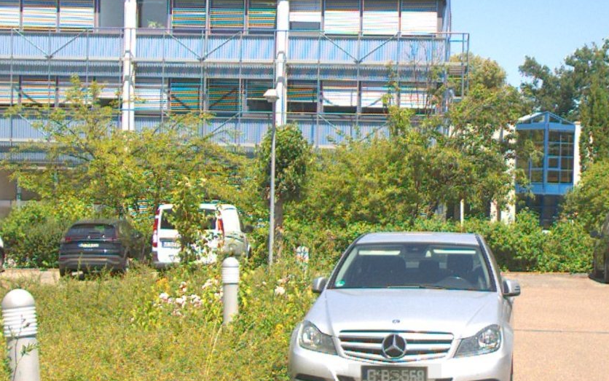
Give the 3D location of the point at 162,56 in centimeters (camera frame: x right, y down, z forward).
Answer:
(-558, -501, 4670)

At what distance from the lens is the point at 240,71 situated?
4604cm

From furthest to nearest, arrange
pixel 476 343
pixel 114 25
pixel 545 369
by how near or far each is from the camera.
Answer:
1. pixel 114 25
2. pixel 545 369
3. pixel 476 343

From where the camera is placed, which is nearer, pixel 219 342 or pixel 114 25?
pixel 219 342

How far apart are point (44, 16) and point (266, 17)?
32.5 feet

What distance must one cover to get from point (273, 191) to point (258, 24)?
2357cm

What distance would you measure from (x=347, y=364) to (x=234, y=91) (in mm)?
44071

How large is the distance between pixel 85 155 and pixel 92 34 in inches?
418

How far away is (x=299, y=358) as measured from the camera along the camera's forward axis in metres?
9.23

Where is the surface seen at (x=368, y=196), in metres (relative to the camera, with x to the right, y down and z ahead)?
(1.90, 0.16, 34.53)

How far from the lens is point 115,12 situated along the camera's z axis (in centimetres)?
4938

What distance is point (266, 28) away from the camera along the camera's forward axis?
5220 centimetres

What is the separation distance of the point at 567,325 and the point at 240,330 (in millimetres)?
8935

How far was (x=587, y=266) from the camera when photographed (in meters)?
32.9

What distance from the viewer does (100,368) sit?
820 cm

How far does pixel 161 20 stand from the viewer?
5446 centimetres

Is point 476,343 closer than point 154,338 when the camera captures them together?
Yes

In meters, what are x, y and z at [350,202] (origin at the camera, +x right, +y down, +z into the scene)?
(1.41, 0.35, 35.68)

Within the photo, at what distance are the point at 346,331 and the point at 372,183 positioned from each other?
26.8 metres

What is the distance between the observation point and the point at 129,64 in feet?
152

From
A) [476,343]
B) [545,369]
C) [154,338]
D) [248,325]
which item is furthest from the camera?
[545,369]

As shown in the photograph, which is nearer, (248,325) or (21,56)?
(248,325)

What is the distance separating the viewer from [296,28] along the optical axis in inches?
2049
